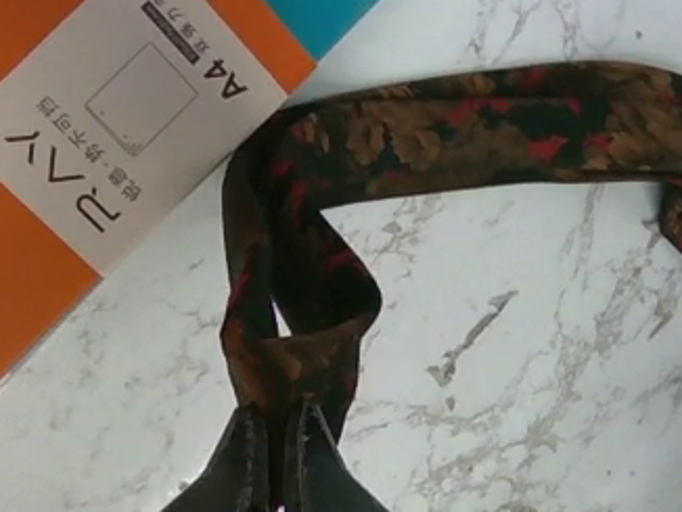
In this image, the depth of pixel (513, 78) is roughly 37.8 centimetres.
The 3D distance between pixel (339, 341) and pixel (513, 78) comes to 26.0 centimetres.
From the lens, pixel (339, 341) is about 14.8 centimetres away.
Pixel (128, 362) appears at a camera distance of 32.4 centimetres.
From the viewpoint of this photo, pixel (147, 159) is 24.3 centimetres away.
